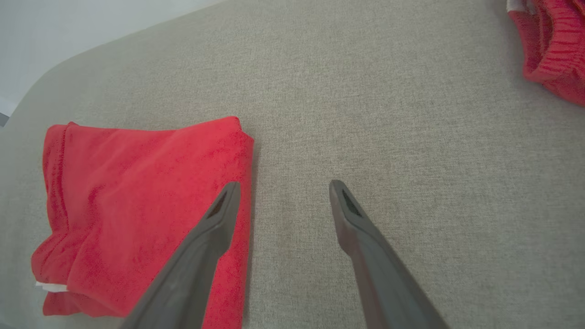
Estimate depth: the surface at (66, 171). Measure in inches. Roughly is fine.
8 in
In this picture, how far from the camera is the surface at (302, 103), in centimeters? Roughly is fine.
20 cm
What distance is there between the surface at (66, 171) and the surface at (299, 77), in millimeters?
238 mm
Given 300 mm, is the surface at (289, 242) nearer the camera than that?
yes
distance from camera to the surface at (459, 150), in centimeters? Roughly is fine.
15 cm
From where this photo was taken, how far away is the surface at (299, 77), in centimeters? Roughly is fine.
21 cm
